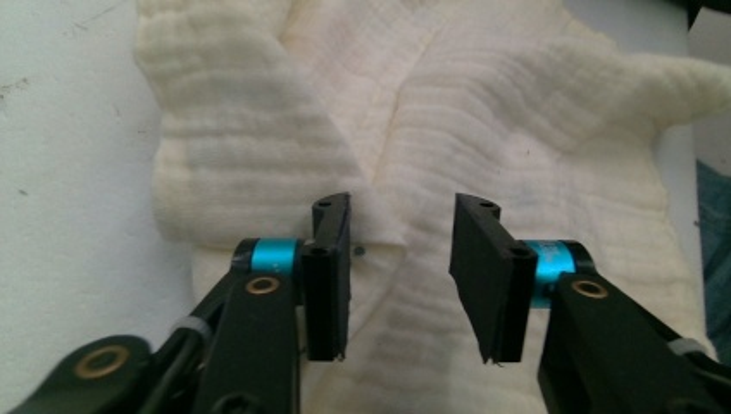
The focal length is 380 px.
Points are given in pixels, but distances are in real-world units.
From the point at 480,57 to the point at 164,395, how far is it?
160 millimetres

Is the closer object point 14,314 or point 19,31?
point 14,314

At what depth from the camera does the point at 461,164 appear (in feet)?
0.47

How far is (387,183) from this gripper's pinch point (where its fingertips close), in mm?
28

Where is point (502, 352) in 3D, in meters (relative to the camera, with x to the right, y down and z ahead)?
(0.025, 0.027, 0.069)

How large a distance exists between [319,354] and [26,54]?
0.16 meters

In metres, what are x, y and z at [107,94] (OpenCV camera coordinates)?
(-0.095, -0.042, 0.137)

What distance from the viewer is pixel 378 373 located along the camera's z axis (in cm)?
10.8

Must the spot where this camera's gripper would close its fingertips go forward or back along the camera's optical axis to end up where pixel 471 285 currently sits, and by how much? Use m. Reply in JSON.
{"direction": "back", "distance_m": 0.032}

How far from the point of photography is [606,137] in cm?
16.3

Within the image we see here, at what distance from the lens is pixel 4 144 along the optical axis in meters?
0.12

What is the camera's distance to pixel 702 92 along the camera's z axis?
149 millimetres

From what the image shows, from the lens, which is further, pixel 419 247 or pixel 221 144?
pixel 419 247

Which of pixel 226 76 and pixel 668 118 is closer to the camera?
pixel 226 76

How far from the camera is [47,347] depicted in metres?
0.10

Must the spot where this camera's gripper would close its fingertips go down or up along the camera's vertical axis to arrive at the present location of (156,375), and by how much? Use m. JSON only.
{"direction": "down", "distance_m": 0.017}

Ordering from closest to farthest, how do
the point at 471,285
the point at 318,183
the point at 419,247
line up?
the point at 471,285, the point at 318,183, the point at 419,247

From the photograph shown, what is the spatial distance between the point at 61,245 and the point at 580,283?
13.4 cm

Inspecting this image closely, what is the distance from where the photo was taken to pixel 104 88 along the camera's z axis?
0.14m

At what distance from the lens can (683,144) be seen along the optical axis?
0.19 metres

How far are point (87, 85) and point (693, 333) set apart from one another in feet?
0.77

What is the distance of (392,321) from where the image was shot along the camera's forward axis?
11.5 centimetres

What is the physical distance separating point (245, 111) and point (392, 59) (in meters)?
0.10

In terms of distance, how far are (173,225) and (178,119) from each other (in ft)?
0.10

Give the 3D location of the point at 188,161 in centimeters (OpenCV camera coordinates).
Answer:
(-4.7, -1.2, 9.9)

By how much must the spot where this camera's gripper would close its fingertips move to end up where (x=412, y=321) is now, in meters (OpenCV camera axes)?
(0.005, 0.028, 0.003)

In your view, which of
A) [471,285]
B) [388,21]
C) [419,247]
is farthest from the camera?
[388,21]
